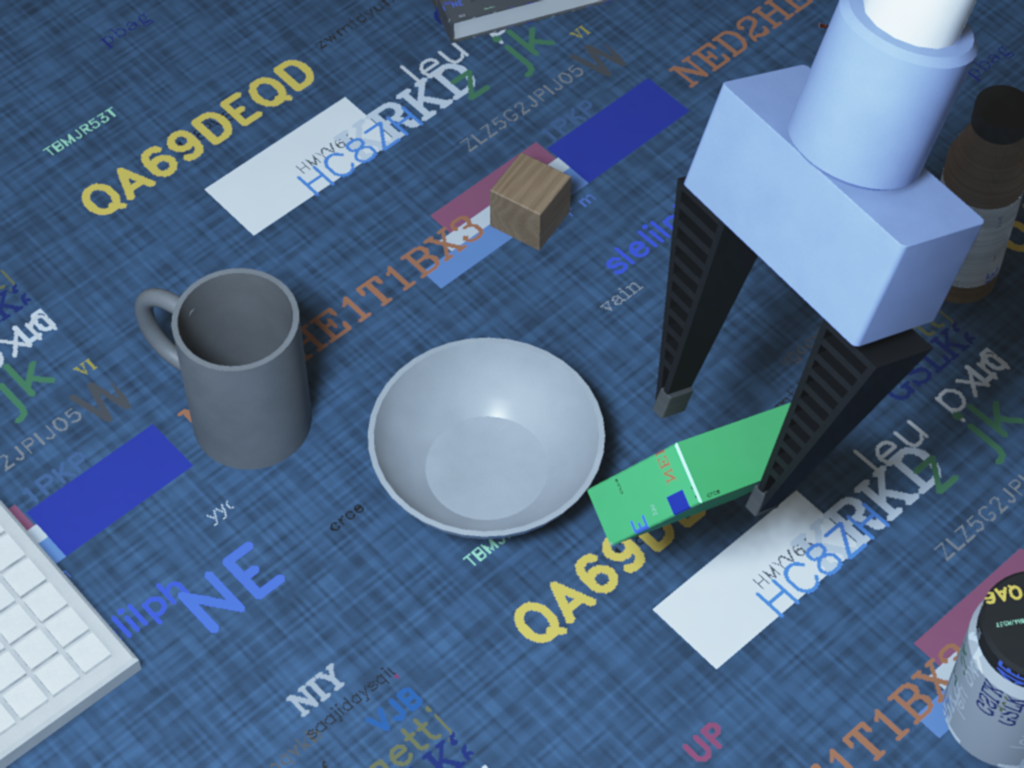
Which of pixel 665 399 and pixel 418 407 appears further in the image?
pixel 418 407

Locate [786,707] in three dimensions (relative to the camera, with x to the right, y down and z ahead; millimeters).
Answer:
(138, 162, 1110)

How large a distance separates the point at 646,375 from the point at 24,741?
15.26 inches

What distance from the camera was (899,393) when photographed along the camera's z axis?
47.95 inches

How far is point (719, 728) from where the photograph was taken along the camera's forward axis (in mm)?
1104

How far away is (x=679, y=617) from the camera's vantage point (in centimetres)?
113.9

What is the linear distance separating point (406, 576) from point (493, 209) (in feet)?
0.773

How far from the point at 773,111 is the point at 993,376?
1.131 ft

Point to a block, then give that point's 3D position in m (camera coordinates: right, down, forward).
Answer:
[530,201], at (0.010, -0.103, 1.250)

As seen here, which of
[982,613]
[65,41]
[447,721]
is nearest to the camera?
[982,613]

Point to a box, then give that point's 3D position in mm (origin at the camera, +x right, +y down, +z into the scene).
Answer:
[687, 477], at (79, 42, 998)

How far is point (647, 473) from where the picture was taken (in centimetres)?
101.9

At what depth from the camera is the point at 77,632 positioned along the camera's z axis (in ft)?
3.654

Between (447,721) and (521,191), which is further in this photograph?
(521,191)

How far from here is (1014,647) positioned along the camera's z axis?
1.020 meters

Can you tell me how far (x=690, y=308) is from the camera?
1014 mm

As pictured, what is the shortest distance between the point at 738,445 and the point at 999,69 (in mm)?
446

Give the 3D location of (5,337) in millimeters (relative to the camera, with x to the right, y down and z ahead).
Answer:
(-283, -26, 1237)

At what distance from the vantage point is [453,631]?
3.720 feet
